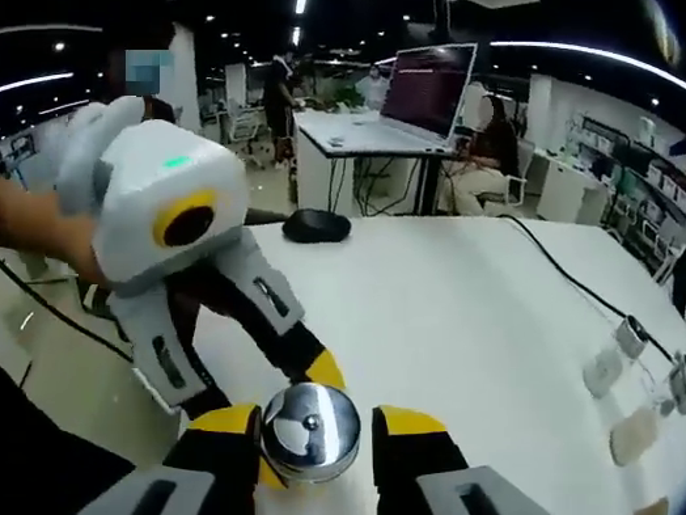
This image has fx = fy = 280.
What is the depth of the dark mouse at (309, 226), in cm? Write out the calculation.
Real size ≈ 9.9 cm
Edges: (283, 226), (350, 226)
Apparent size = 350 − 283 = 67 px
Depth = focal length × real size ÷ apparent size = 280 × 9.9 ÷ 67 = 41.4 cm
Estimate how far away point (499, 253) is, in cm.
38.3
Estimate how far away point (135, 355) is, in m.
0.10
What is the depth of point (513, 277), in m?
0.34
